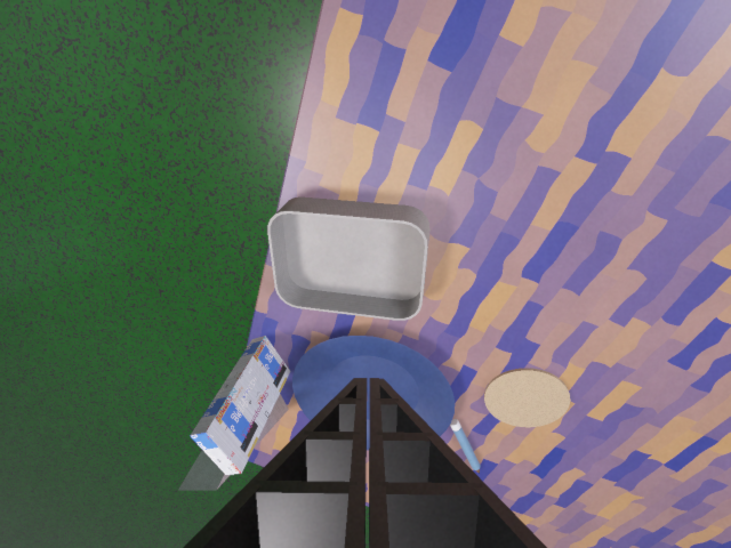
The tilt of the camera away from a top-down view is 33 deg.
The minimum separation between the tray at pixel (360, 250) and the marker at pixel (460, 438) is 19.7 centimeters.
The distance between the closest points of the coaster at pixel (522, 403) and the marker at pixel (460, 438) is 4.4 centimeters.
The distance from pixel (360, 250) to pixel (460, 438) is 30.0 centimeters.
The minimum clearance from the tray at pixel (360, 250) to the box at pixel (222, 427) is 9.8 centimeters.
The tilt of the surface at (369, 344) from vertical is 70 deg.
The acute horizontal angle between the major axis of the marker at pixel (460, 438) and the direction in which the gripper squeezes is 65 deg.
